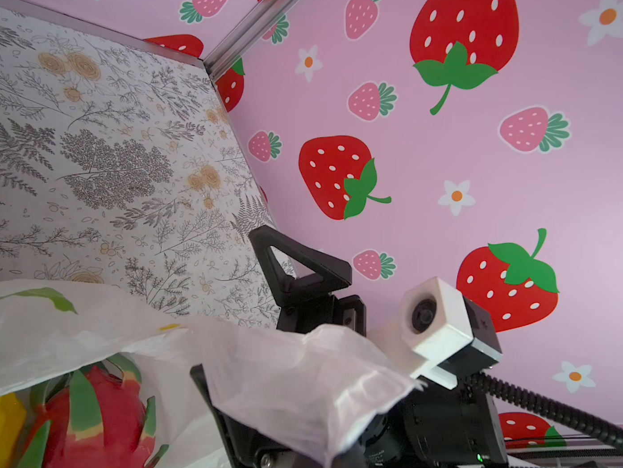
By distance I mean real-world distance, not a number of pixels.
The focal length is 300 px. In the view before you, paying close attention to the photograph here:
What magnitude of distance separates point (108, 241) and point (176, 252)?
9.1cm

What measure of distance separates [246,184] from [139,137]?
0.709ft

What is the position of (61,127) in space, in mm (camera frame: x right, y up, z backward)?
(-313, 125, -399)

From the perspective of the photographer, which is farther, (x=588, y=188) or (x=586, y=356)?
(x=586, y=356)

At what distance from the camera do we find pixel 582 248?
475mm

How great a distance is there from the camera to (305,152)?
2.221ft

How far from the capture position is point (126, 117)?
47.8cm

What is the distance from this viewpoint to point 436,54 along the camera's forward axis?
518mm

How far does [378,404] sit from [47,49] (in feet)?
1.86

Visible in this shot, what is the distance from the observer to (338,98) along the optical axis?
61.7 cm

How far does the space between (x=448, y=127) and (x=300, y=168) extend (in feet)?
1.05

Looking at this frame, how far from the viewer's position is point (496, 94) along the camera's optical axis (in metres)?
0.49

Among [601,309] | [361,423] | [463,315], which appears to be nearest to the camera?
[361,423]

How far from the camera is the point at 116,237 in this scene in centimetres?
40.6

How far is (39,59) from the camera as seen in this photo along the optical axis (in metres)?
0.41

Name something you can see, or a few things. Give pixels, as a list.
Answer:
- red dragon fruit (89,422)

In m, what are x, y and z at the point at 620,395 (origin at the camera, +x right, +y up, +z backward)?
(0.555, -0.269, -0.496)

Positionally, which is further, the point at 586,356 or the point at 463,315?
the point at 586,356
